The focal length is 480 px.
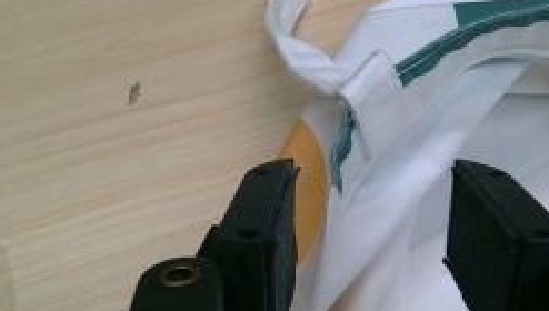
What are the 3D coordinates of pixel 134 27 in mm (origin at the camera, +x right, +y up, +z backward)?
(-83, 77, -316)

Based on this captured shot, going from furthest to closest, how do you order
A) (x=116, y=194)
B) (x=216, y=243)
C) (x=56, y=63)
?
(x=56, y=63) > (x=116, y=194) > (x=216, y=243)

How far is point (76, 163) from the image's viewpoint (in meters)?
0.27

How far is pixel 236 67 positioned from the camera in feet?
0.97

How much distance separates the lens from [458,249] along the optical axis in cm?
10.0

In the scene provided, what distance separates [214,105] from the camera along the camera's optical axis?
0.28m

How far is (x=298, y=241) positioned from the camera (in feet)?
0.63

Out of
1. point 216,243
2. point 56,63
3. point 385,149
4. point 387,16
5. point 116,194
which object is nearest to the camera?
point 216,243

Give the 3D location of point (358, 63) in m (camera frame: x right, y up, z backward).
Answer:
(0.040, 0.043, -0.225)

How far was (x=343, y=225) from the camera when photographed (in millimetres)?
179

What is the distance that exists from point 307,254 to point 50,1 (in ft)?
0.81

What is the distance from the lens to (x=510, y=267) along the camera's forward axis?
0.243 ft

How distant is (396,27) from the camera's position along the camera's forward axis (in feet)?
0.74

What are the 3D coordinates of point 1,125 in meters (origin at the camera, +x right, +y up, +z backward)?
(-0.145, 0.015, -0.283)

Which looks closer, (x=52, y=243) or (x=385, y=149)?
(x=385, y=149)

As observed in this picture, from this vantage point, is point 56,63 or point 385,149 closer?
point 385,149

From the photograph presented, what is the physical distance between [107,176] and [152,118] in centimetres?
4.0

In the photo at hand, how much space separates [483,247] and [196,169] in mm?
192

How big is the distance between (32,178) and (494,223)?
24.4cm

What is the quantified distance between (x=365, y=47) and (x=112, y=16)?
0.567 feet

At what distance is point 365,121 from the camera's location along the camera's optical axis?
0.17 m

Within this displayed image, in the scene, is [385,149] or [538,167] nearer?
[385,149]

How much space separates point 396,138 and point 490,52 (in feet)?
0.18
